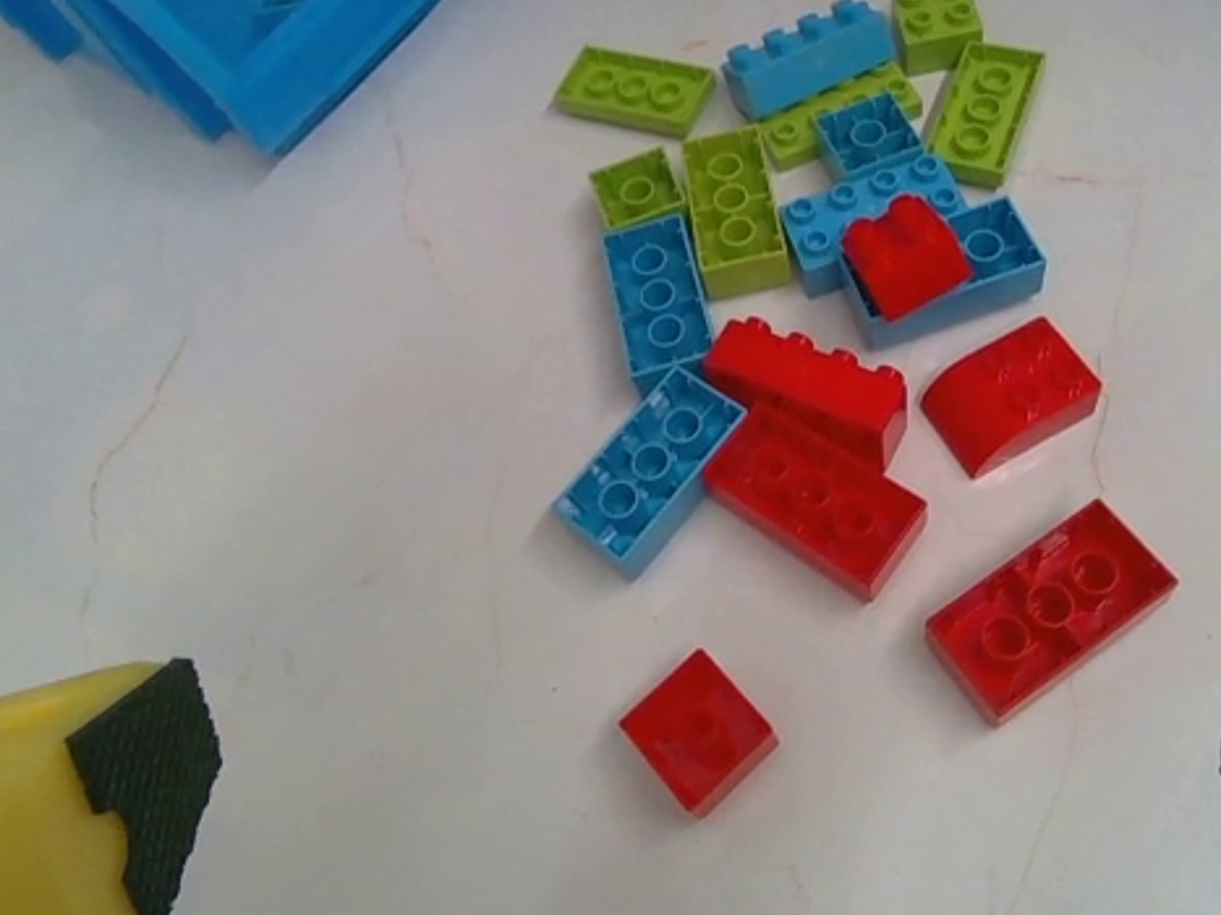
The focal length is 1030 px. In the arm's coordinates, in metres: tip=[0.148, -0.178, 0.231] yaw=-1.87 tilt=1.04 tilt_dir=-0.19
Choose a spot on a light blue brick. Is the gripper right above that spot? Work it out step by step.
Light blue brick: pixel (777, 71)
Spot straight below the gripper: (859, 901)
Offset right in the picture ≈ -0.005 m
Offset up in the picture ≈ 0.286 m
Picture right, in the arm's axes = (cos(yaw), sin(yaw)) = (cos(-1.87), sin(-1.87)) = (-0.295, -0.956)
Picture up, in the arm's axes = (-sin(yaw), cos(yaw)) = (0.956, -0.295)
Move = offset right × picture right + offset up × picture up = -0.005 × (-0.295, -0.956) + 0.286 × (0.956, -0.295) = (0.275, -0.080) m
New position = tip + move = (0.148, -0.178) + (0.275, -0.080) = (0.423, -0.258) m
Distance to move = √(0.275² + (-0.080)²) = 0.286 m
Lined up (within 0.02 m)? 0.286 ≥ 0.02, so no
